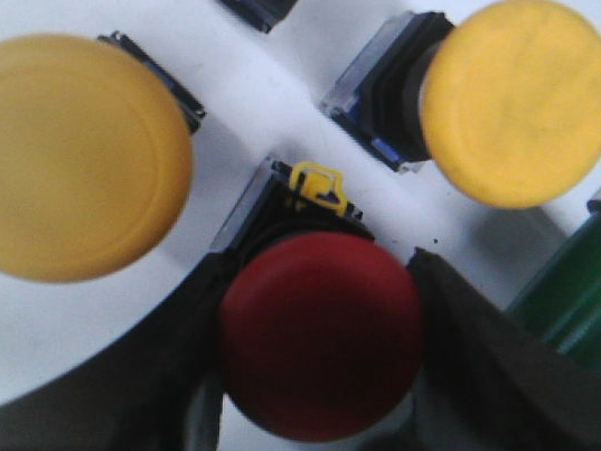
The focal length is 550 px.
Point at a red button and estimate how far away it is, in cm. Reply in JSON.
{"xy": [321, 316], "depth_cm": 9.6}
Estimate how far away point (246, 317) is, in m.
0.10
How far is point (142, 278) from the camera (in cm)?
16.3
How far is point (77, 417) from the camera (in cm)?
6.2
